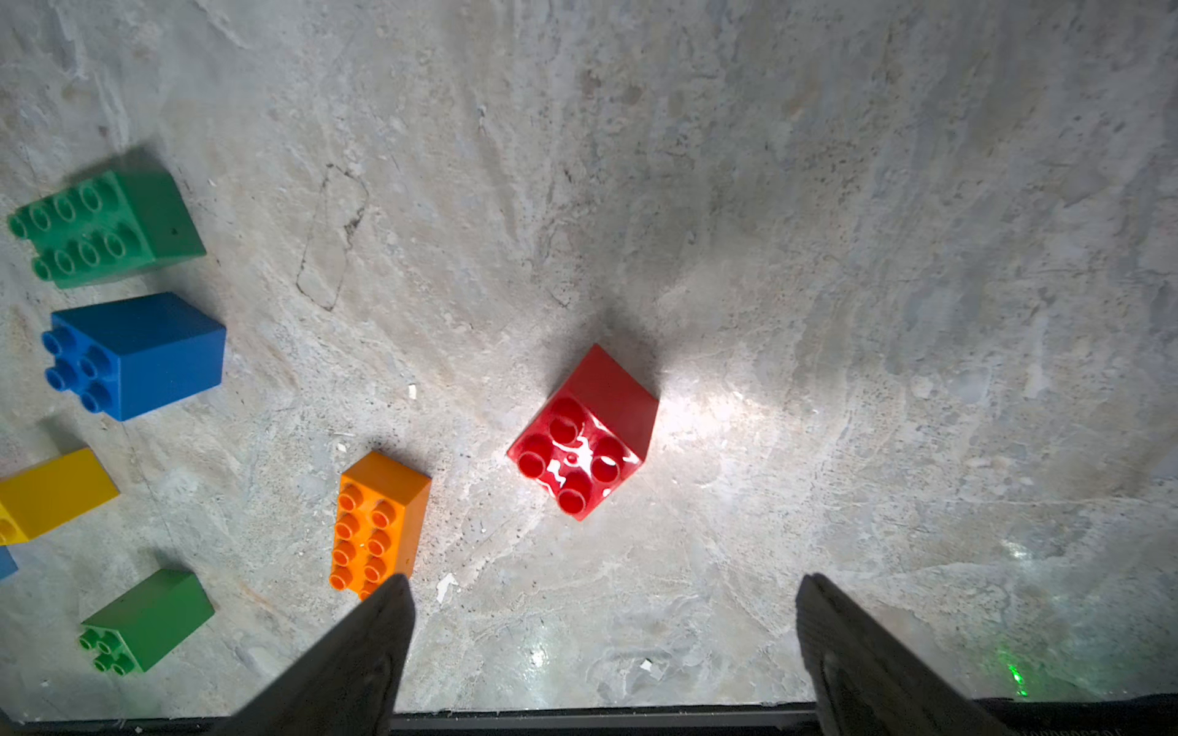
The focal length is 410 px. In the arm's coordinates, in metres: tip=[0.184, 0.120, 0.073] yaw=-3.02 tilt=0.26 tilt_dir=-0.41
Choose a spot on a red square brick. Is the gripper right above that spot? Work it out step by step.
Red square brick: pixel (584, 440)
Spot straight below the gripper: (643, 440)
Gap right in the picture ≈ -0.014 m
Gap up in the picture ≈ 0.016 m
Picture right, in the arm's axes = (cos(yaw), sin(yaw)) = (cos(-3.02), sin(-3.02)) = (-0.993, -0.121)
Picture up, in the arm's axes = (-sin(yaw), cos(yaw)) = (0.121, -0.993)
Move = gap right × picture right + gap up × picture up = -0.014 × (-0.993, -0.121) + 0.016 × (0.121, -0.993) = (0.016, -0.014) m
Goal = tip + move = (0.184, 0.120) + (0.016, -0.014) = (0.200, 0.106) m
Distance to move = √(0.016² + (-0.014)²) = 0.021 m
Lined up (within 0.02 m)? 0.021 ≥ 0.02, so no
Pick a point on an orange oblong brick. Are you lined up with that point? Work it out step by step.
Orange oblong brick: pixel (375, 522)
Spot straight below the gripper: (643, 440)
Gap right in the picture ≈ -0.114 m
Gap up in the picture ≈ -0.042 m
Picture right, in the arm's axes = (cos(yaw), sin(yaw)) = (cos(-3.02), sin(-3.02)) = (-0.993, -0.121)
Picture up, in the arm's axes = (-sin(yaw), cos(yaw)) = (0.121, -0.993)
Move = gap right × picture right + gap up × picture up = -0.114 × (-0.993, -0.121) + (-0.042) × (0.121, -0.993) = (0.108, 0.056) m
Goal = tip + move = (0.184, 0.120) + (0.108, 0.056) = (0.292, 0.176) m
Distance to move = √(0.108² + 0.056²) = 0.122 m
Lined up (within 0.02 m)? 0.122 ≥ 0.02, so no
